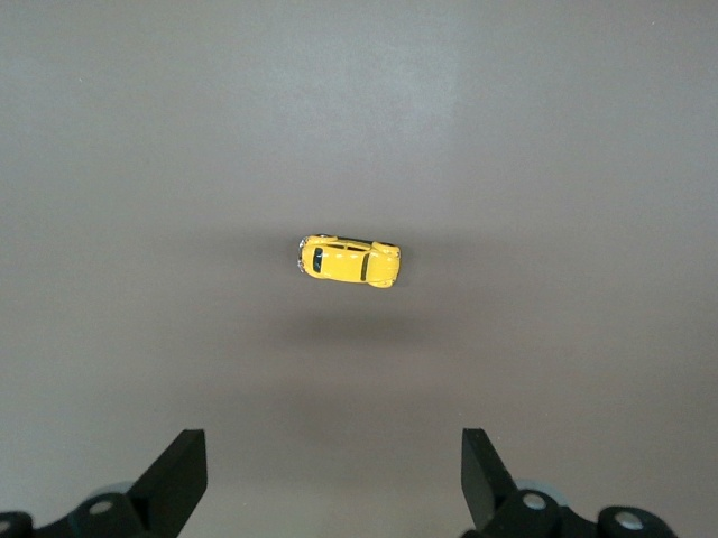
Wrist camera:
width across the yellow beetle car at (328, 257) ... 4.6 centimetres
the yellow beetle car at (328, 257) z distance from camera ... 44.6 centimetres
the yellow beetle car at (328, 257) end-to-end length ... 10.5 centimetres
